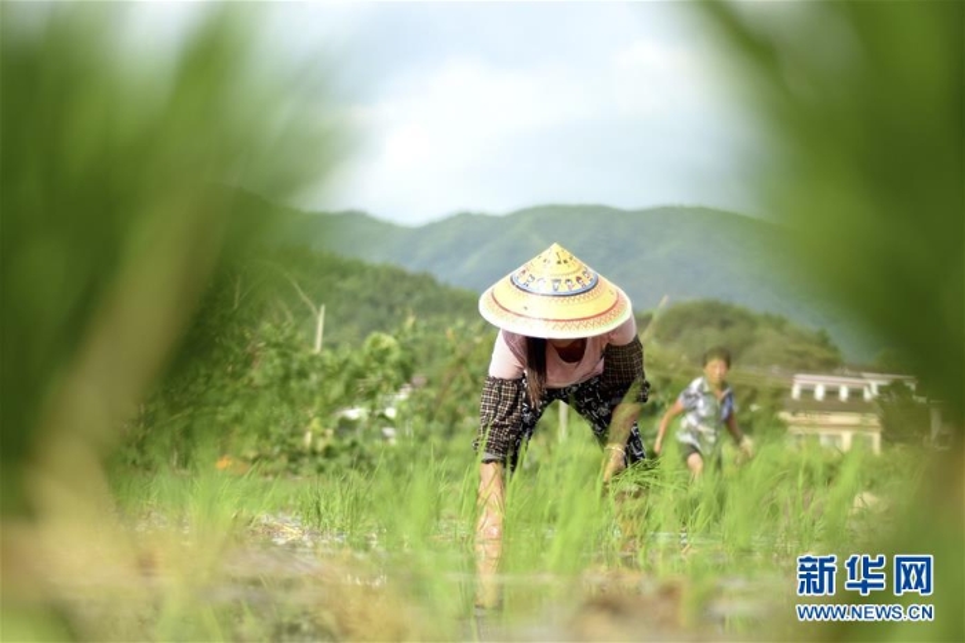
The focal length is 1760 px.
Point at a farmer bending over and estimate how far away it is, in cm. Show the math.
Location: (547, 368)
Edge pixels: (484, 605), (586, 266)
Apparent size = √((586 − 484)² + (605 − 266)²) = 354 px
Actual size ≈ 99.5 cm
Depth = focal length × actual size ÷ apparent size = 1760 × 99.5 ÷ 354 = 494.7 cm
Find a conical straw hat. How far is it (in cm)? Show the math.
Location: (554, 299)
Edge pixels: (480, 298), (629, 302)
Apparent size = √((629 − 480)² + (302 − 298)²) = 149 px
Actual size ≈ 40.0 cm
Depth = focal length × actual size ÷ apparent size = 1760 × 40.0 ÷ 149 = 472.5 cm
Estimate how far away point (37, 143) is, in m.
3.308
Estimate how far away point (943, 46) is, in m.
2.944
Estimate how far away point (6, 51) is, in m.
3.310
